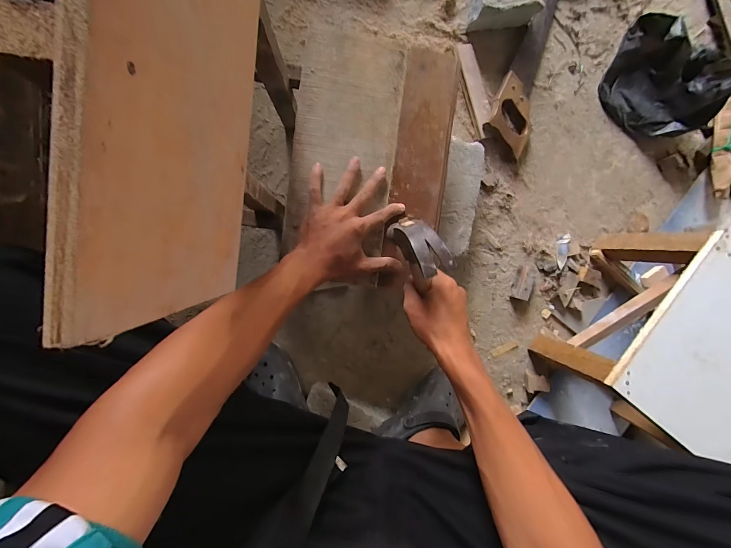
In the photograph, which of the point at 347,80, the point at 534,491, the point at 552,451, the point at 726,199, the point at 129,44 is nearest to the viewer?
the point at 129,44

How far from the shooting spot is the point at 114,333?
129 mm

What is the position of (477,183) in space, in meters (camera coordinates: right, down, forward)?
(0.198, -0.161, 0.567)

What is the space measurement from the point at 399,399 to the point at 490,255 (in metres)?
0.35

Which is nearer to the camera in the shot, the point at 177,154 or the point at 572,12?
the point at 177,154

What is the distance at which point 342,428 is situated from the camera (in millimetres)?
373

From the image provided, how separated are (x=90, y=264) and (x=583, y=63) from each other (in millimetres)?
871

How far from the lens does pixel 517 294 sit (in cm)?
64.5

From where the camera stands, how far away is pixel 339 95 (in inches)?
17.79

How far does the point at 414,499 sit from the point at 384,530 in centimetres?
5.7

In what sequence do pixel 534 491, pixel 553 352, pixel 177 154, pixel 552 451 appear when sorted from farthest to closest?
pixel 553 352 → pixel 552 451 → pixel 534 491 → pixel 177 154

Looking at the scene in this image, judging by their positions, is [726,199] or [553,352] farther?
[726,199]

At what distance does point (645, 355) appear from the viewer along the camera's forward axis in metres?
0.47

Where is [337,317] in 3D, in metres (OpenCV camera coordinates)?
(-0.055, 0.085, 0.621)

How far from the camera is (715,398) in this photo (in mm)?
494

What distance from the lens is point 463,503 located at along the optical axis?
359 mm

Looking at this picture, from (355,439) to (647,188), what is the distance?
782 millimetres

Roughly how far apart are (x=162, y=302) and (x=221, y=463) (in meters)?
0.25

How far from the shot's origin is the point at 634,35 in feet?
1.98

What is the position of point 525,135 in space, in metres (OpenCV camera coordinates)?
(0.310, -0.268, 0.617)

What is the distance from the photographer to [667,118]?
629 mm

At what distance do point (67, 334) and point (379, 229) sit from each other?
1.266ft

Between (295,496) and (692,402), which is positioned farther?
(692,402)
